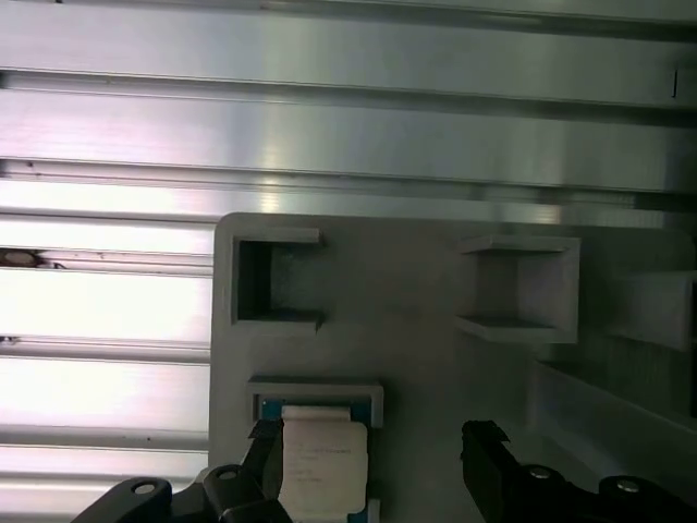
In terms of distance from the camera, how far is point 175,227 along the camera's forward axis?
0.638 ft

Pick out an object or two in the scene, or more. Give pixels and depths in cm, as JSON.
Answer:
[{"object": "cpu", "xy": [321, 463], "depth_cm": 17.5}]

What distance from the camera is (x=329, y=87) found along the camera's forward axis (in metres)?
0.195

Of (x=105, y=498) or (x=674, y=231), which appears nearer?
(x=105, y=498)

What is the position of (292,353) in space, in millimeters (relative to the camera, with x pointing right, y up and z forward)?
(-25, -38, 189)

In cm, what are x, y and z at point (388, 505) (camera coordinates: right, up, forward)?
(1.8, -10.6, 19.1)

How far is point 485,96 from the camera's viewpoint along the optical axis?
0.197 m

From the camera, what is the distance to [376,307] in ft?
0.625

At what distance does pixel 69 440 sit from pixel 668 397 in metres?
0.274

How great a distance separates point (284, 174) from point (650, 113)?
174 mm

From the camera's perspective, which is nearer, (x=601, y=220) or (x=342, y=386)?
(x=342, y=386)

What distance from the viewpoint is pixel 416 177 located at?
19.7 cm

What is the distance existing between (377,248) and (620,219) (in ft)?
0.378

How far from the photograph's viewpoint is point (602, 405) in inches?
5.62

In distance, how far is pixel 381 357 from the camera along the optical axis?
7.50 inches

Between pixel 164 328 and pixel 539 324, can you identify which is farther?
pixel 164 328

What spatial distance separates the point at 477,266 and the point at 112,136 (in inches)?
6.84

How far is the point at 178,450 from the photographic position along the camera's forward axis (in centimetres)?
19.5
